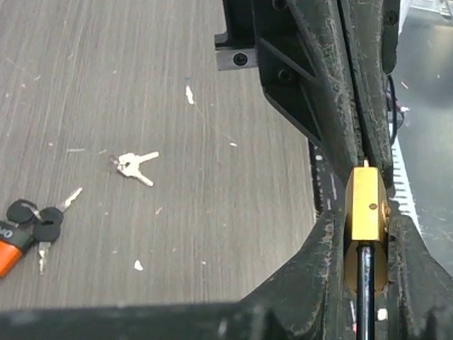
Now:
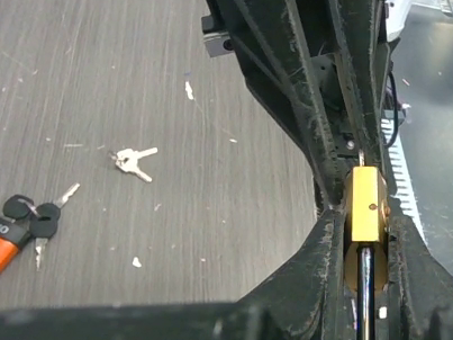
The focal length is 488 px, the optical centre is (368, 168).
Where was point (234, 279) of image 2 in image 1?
[234, 282]
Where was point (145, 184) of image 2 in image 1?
[147, 188]
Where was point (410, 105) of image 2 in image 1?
[409, 108]
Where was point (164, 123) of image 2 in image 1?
[165, 127]
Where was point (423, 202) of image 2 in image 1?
[421, 204]
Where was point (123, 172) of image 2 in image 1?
[124, 177]
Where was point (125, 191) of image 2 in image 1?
[127, 196]
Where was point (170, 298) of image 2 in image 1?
[171, 301]
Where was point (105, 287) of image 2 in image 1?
[107, 290]
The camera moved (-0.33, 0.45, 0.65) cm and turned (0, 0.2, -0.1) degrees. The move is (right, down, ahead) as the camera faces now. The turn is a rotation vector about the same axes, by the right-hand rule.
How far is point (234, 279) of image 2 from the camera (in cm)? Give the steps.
Same point in image 1: (234, 282)
Lens distortion: small
With the camera's turn undone = (234, 282) rotated by (0, -0.2, 0.1) degrees = (232, 282)
Disparity in y = 282 - 279 = 3 px, too small to triangulate
Estimated depth ≈ 50.5 cm
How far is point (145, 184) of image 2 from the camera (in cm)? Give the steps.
Same point in image 1: (147, 188)
Lens distortion: small
With the camera's turn undone = (147, 188) rotated by (0, -0.2, 0.1) degrees = (145, 188)
Disparity in y = 188 - 184 = 4 px, too small to triangulate
Estimated depth ≈ 52.6 cm
